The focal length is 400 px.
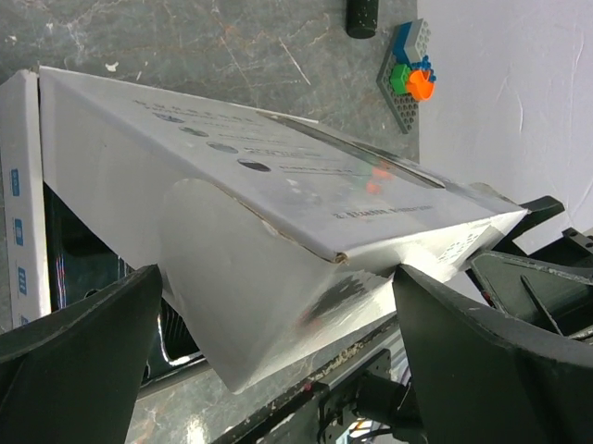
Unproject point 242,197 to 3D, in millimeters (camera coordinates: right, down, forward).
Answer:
(-16, -7, 116)

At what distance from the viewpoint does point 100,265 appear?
245 mm

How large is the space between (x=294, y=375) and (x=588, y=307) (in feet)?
1.07

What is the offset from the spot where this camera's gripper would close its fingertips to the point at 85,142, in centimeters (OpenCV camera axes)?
(-8.7, -5.4, 2.6)

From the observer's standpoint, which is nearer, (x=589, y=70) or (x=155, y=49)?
(x=155, y=49)

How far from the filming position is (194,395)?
37.3 centimetres

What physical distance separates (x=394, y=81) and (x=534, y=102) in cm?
25.2

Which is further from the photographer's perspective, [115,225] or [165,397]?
[165,397]

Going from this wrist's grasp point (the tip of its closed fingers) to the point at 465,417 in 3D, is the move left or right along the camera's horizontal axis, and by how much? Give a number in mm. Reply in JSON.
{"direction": "right", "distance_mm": 46}

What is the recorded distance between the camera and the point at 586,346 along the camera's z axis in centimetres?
7.9

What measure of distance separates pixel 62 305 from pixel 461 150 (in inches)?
28.46

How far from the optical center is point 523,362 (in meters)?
0.07

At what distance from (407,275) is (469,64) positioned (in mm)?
728

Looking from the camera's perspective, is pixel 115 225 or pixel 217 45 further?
pixel 217 45

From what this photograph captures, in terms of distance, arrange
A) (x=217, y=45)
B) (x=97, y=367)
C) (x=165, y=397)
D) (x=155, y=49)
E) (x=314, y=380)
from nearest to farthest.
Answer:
(x=97, y=367)
(x=155, y=49)
(x=165, y=397)
(x=217, y=45)
(x=314, y=380)

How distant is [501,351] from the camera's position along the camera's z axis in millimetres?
77

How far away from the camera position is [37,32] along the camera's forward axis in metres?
0.26

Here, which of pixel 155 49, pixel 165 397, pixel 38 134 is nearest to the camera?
pixel 38 134

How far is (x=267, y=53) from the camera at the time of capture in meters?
0.43

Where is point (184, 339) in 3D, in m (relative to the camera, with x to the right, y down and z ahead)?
(-0.085, 0.089, 0.300)

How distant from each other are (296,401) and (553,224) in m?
0.53

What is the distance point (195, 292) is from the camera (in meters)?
0.13

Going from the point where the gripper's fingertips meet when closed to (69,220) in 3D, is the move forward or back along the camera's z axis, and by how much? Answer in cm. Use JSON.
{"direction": "forward", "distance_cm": 7.7}

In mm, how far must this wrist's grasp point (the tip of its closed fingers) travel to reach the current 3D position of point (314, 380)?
440

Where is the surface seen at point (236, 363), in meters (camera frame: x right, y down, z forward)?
(-0.019, 0.044, 0.124)

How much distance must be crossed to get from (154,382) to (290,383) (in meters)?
0.24

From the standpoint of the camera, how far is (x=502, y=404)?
0.256ft
